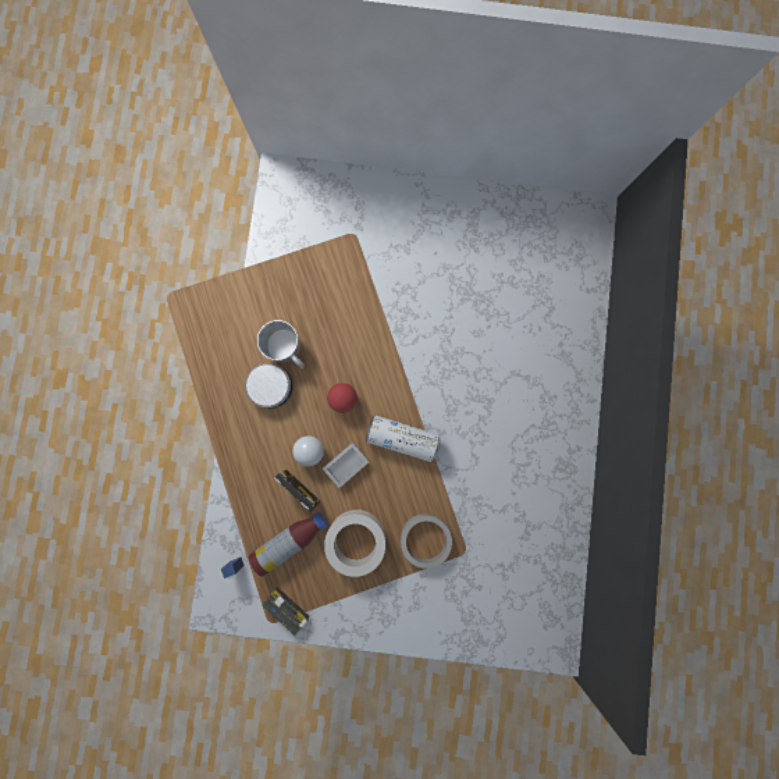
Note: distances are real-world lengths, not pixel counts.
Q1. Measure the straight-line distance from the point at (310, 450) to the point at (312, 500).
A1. 0.091 metres

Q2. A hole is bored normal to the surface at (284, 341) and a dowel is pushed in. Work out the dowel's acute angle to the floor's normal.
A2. 0 degrees

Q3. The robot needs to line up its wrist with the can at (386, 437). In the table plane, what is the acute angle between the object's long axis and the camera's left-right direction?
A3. 17 degrees

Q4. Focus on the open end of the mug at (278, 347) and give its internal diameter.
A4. 0.071 metres

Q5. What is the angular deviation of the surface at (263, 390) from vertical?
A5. 90 degrees

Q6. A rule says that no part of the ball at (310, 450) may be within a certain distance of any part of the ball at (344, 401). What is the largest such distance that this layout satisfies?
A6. 0.061 metres

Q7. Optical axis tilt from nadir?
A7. 5 degrees

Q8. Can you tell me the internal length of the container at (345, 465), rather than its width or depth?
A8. 0.062 metres

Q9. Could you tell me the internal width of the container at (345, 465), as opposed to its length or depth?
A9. 0.036 metres

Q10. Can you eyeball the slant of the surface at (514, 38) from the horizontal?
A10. 90 degrees

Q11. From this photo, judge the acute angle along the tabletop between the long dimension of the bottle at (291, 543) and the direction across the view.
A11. 35 degrees

